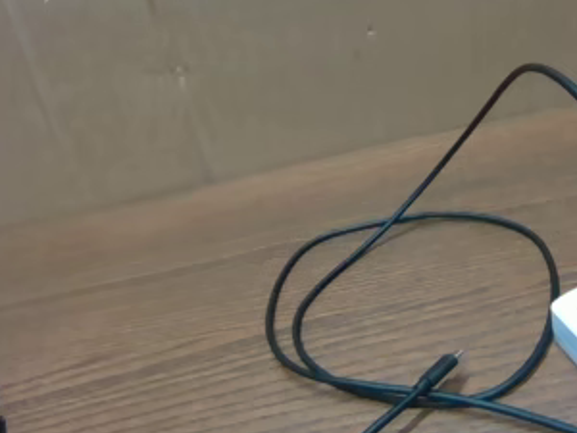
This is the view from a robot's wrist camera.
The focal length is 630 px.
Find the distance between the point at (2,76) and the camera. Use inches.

Roughly 24.7 inches.

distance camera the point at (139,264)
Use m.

That's 0.547 meters.

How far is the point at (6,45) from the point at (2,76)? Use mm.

Best guess: 33 millimeters.

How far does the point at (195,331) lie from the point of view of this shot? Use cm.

44.0 centimeters from the camera.

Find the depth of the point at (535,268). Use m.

It's roughly 0.395 meters from the lens.

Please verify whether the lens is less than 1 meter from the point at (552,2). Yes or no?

Yes

